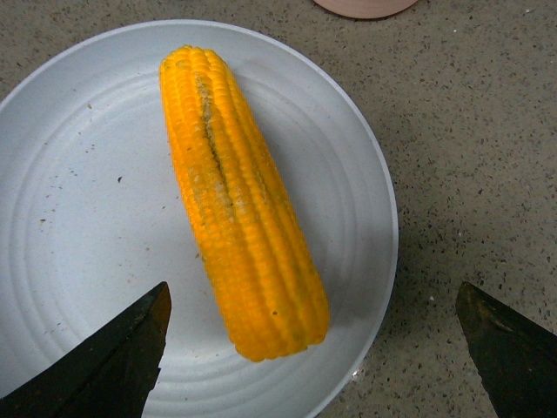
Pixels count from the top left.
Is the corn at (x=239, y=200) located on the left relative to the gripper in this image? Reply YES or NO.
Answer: YES
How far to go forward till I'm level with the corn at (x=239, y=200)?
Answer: ~5.3 cm
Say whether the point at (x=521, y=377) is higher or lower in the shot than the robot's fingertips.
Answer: lower
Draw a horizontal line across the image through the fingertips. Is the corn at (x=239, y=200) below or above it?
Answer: above
